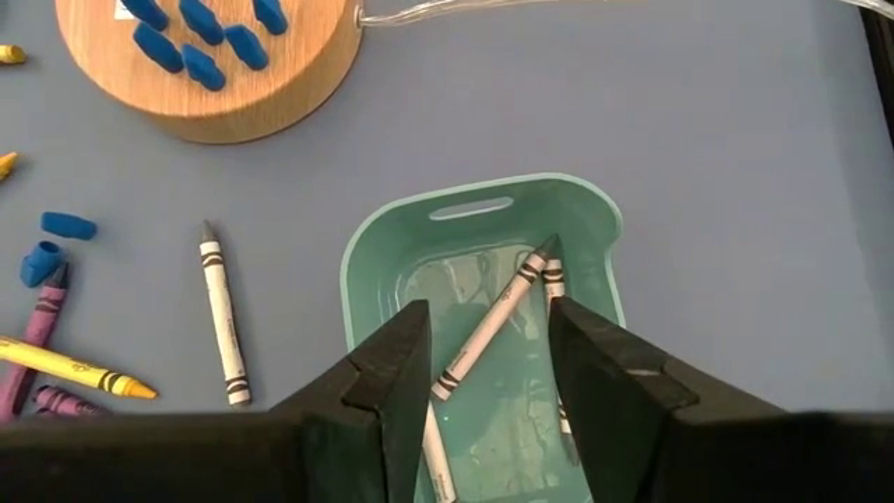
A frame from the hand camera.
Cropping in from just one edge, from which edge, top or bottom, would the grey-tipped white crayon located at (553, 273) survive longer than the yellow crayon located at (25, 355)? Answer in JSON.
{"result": "bottom"}

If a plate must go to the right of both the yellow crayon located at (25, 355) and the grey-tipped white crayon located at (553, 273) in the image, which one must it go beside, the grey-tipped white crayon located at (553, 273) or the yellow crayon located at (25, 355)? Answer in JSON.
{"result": "the grey-tipped white crayon"}

